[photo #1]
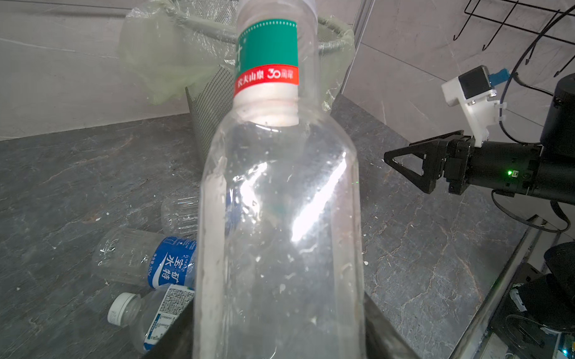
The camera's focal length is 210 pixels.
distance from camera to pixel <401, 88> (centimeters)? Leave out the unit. 74.6
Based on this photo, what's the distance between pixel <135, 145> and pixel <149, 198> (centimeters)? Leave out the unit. 16.0
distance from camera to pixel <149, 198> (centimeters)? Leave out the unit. 39.3
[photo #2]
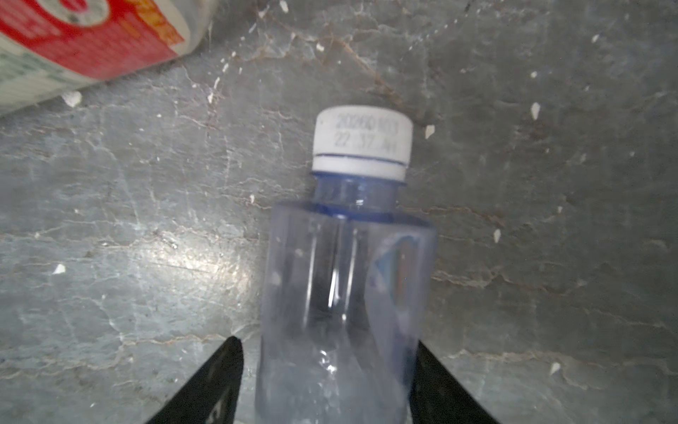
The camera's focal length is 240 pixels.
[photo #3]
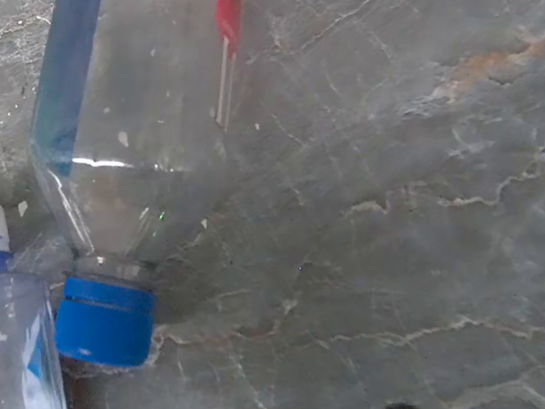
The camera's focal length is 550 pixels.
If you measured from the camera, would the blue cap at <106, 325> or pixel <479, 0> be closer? blue cap at <106, 325>
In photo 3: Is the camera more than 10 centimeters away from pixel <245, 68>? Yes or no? Yes.
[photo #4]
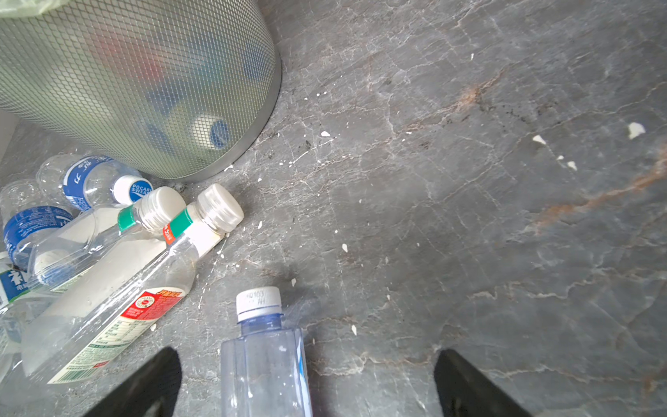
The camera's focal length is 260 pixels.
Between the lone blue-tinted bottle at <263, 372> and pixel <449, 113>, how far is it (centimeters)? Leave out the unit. 22.1
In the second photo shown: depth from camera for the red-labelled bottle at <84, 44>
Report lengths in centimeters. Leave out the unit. 6.6
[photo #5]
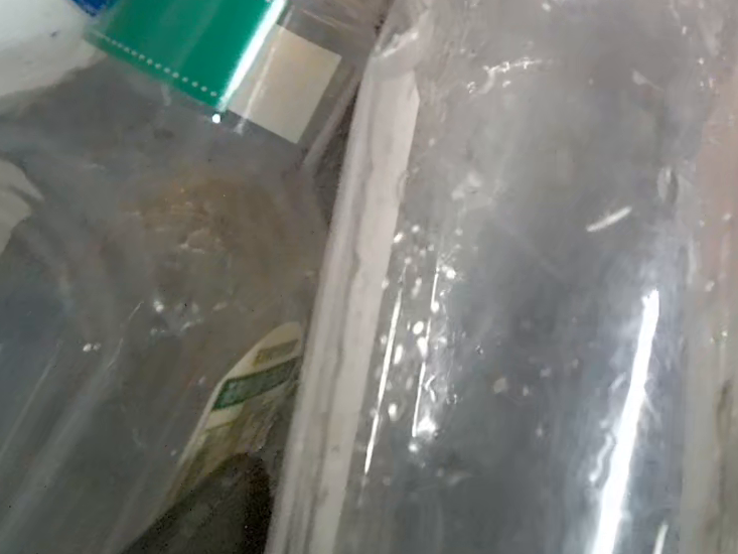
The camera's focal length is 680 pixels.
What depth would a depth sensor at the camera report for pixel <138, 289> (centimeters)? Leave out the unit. 10.6
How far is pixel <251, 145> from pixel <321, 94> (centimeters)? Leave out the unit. 1.3
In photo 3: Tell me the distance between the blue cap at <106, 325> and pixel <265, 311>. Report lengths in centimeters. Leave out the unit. 6.4
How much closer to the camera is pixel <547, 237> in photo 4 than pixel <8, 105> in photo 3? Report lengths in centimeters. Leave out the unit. 4.7
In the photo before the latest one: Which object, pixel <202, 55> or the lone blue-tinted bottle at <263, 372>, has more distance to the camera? pixel <202, 55>
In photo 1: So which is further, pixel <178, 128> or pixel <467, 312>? pixel <178, 128>
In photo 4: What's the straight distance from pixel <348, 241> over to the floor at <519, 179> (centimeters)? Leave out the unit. 12.4
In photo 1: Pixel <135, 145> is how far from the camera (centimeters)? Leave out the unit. 47.4
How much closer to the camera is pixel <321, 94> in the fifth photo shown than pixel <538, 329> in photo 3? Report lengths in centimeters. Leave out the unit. 10.2
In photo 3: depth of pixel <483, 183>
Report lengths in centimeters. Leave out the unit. 22.1
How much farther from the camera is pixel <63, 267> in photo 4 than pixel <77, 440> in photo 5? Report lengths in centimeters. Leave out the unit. 12.9
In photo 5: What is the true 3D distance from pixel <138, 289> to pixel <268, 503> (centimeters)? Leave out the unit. 3.4
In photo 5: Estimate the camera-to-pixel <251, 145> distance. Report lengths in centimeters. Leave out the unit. 10.7
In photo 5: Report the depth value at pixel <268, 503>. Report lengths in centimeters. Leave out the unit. 11.4
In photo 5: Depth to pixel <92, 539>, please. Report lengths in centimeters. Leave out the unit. 11.0
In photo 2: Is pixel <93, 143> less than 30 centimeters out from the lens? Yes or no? Yes.
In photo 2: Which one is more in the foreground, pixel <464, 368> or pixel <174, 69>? pixel <174, 69>
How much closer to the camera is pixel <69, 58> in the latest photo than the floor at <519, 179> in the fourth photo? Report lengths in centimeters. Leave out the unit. 7.8
